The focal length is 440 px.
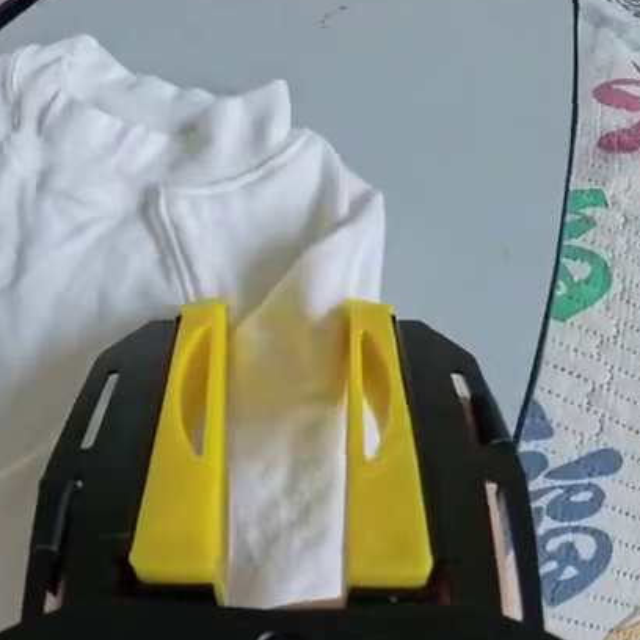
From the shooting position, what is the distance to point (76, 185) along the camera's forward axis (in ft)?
0.95

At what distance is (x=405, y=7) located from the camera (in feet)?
1.42

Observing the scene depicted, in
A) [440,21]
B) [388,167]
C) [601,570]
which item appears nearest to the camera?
[601,570]

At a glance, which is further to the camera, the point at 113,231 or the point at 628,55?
the point at 628,55

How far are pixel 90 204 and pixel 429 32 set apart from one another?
0.39 meters

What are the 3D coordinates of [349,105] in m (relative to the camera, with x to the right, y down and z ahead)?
(0.027, -0.183, 0.356)

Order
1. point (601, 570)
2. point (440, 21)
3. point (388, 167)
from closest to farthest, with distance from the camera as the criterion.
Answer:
point (601, 570), point (388, 167), point (440, 21)

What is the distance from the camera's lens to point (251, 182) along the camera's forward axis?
278mm

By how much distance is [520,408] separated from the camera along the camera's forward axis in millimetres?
270

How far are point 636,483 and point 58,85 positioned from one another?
569 mm

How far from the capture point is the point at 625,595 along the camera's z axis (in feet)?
0.77

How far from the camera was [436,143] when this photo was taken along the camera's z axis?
347 mm

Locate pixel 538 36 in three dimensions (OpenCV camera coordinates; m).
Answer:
(0.272, -0.339, 0.440)

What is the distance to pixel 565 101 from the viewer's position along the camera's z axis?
0.39 m

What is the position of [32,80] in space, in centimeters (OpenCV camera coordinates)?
(-26.9, -22.7, 32.8)

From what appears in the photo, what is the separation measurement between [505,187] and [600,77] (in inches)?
10.78

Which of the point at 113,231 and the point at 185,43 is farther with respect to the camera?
the point at 185,43

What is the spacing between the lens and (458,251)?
308 mm

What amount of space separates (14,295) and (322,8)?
0.42 metres

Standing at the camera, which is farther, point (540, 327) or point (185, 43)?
point (185, 43)

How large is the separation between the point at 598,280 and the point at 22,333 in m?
0.42

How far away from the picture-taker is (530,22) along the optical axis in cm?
45.3

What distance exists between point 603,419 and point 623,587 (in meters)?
0.12
